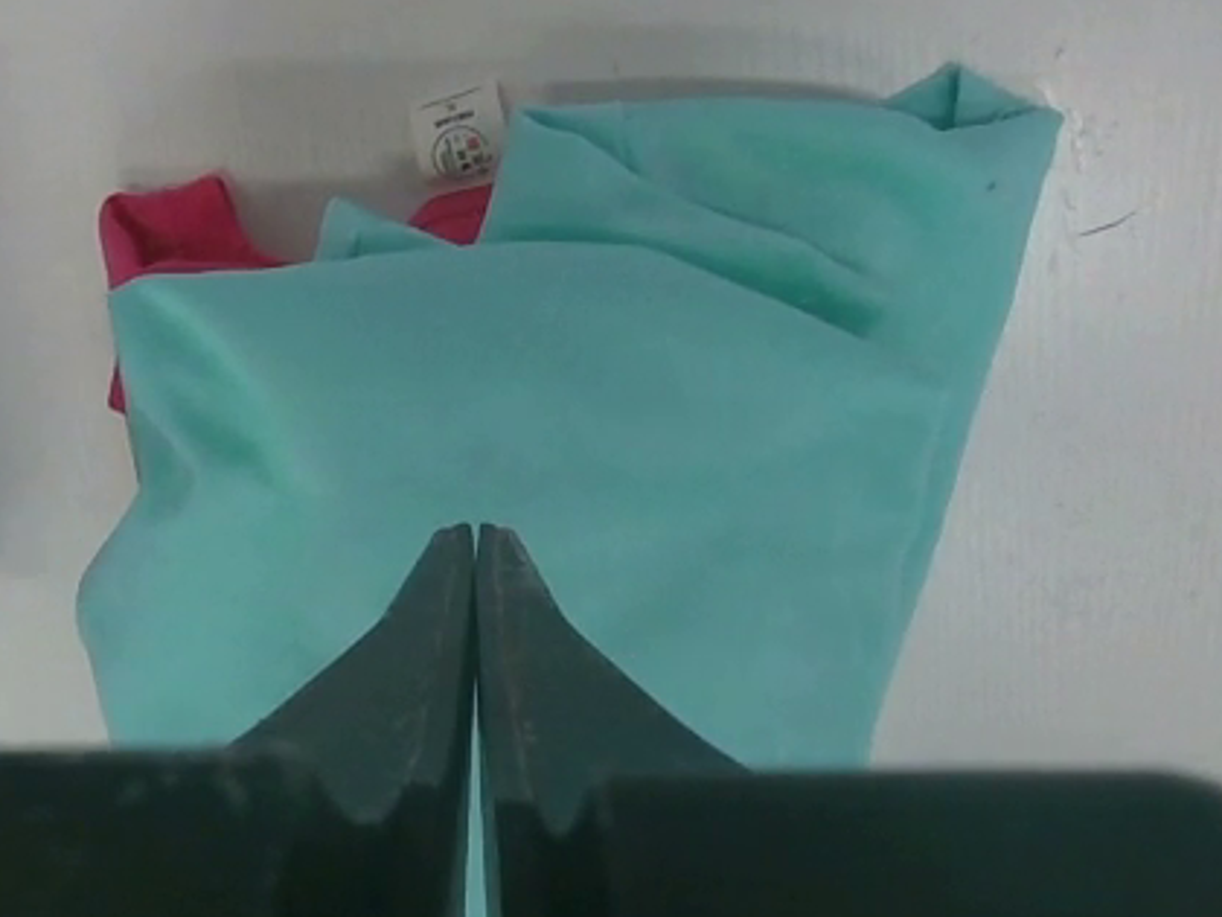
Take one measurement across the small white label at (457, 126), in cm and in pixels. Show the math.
True size ≈ 2.3 cm
Opposite edges: (450, 93), (470, 178)
Size in the image = √((470 − 450)² + (178 − 93)²) = 87 px
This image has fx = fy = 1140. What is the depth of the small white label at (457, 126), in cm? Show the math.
Distance = focal length × true size ÷ size in the image = 1140 × 2.3 ÷ 87 = 30.1 cm
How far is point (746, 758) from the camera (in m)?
0.26
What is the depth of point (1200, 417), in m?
0.30
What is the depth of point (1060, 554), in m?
0.32
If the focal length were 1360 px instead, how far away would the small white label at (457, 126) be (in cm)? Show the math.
Distance = focal length × true size ÷ size in the image = 1360 × 2.3 ÷ 87 = 36.0 cm
